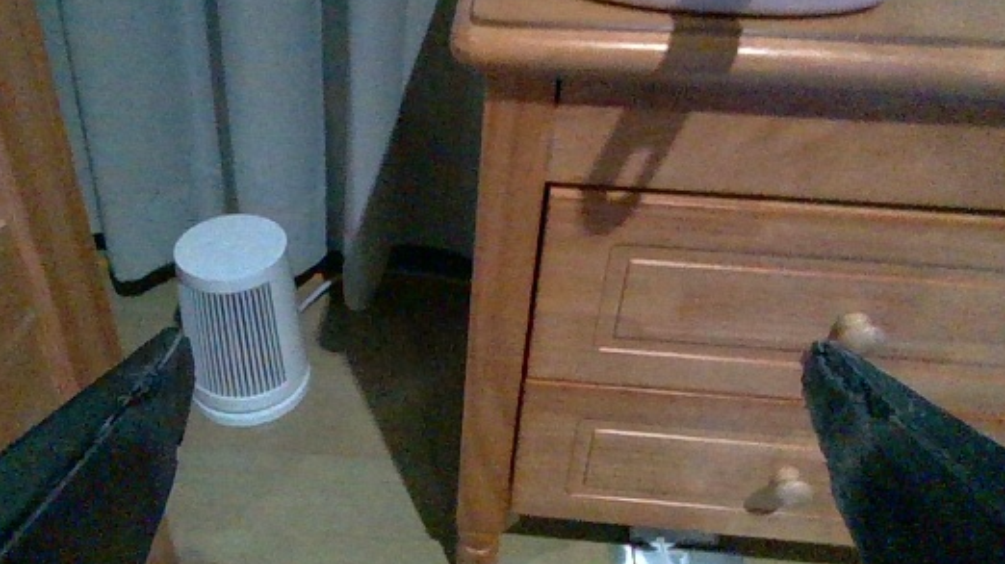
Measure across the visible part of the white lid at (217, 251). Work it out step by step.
Physical size: about 11.0 cm
Endpoints: (174, 251), (283, 251)
Apparent size = 283 - 174 = 109 px
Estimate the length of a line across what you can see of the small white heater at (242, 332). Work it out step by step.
Physical size: about 22.2 cm
Endpoints: (223, 216), (258, 423)
Apparent size = sqrt((258 - 223)^2 + (423 - 216)^2) = 210 px
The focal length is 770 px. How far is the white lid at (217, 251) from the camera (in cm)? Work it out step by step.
Distance from the camera = focal length * physical size / apparent size = 770 * 11.0 / 109 = 77.7 cm
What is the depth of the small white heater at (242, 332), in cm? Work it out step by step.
Distance from the camera = focal length * physical size / apparent size = 770 * 22.2 / 210 = 81.4 cm
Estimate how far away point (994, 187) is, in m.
0.392
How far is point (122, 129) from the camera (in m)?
0.838
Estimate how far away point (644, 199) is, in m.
0.418
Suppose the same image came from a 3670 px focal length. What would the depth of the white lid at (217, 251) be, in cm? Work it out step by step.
Distance from the camera = focal length * physical size / apparent size = 3670 * 11.0 / 109 = 370.4 cm
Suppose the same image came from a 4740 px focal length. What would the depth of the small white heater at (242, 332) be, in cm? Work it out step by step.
Distance from the camera = focal length * physical size / apparent size = 4740 * 22.2 / 210 = 501.1 cm
